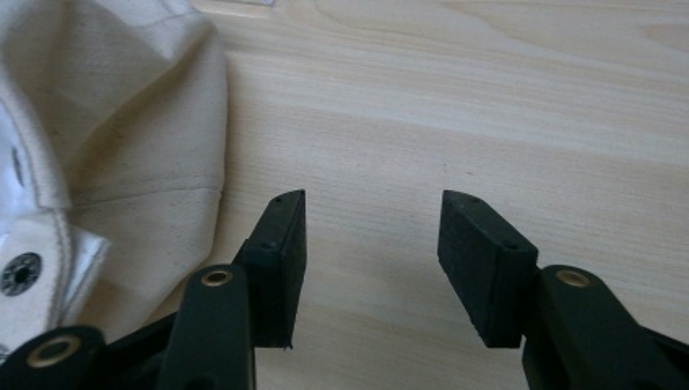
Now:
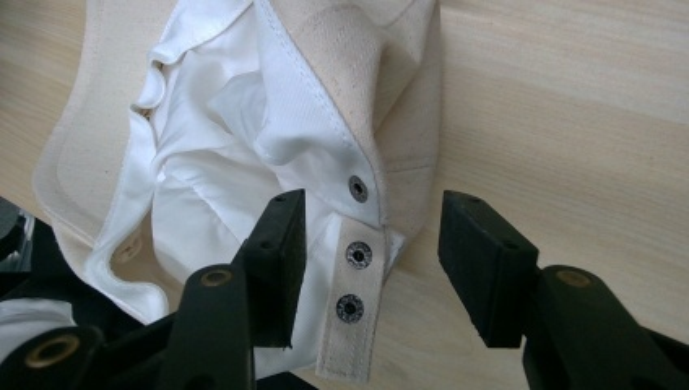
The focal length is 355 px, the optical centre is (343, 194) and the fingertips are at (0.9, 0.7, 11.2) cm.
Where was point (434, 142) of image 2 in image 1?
[214, 162]
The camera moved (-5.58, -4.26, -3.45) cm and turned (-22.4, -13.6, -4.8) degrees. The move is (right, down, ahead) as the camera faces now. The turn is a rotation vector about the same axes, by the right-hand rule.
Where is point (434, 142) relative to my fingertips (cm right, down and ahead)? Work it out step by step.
In image 1: (214, 162)
Lens distortion: small
Corrected for the turn = (214, 162) rotated by (22.4, 13.6, 4.8) degrees = (304, 7)
Parallax in y = 7 − 142 = -135 px
Pixels from centre = 7 − 194 = -187 px
Depth = (focal length × move down − pixels from centre × move ahead) / parallax = (355 × (-4.26) − (-187) × (-3.45)) / (-135) = (-1512.3 − 645.15) / (-135) = -2157.45 / (-135) = 16.0 cm
Right of the camera = (x − centre x) × depth / focal length = (434 − 343) × 16.0 / 355 = 4.1 cm
Down from the camera = (y − centre y) × depth / focal length = (142 − 194) × 16.0 / 355 = -2.3 cm
Offset = (right, down, depth) − fingertips = (4.1, -2.3, 16.0) − (0.9, 0.7, 11.2) = (3.2, -3.0, 4.8) cm
Is that point where the fingertips would close? no
